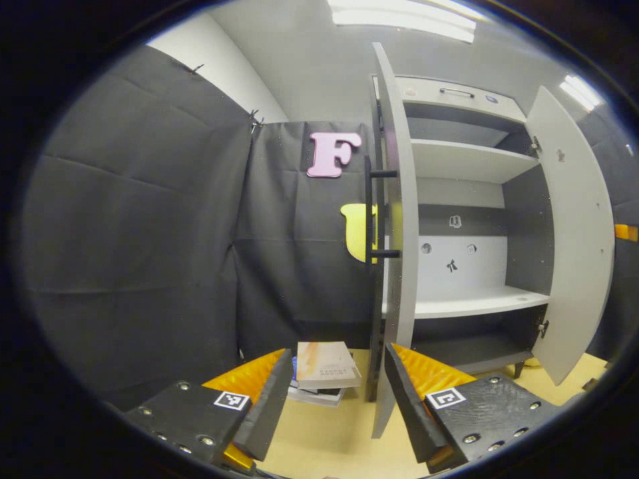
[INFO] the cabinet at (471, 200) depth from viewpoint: 64.3 centimeters.
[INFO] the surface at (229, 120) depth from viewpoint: 90.1 centimeters.
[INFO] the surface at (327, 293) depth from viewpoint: 91.9 centimeters.
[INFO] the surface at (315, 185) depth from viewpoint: 99.7 centimeters.
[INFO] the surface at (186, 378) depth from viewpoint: 54.6 centimeters.
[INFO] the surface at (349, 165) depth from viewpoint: 103.2 centimeters.
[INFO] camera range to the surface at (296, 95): 211.6 centimeters.
